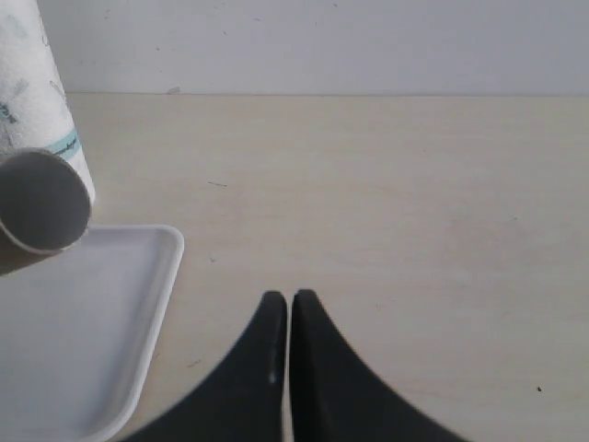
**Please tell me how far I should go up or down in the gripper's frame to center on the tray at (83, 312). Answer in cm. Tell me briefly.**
Go 12.3 cm down.

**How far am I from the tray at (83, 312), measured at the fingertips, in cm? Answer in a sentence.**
The Euclidean distance from the gripper fingertips to the tray at (83, 312) is 27.3 cm.

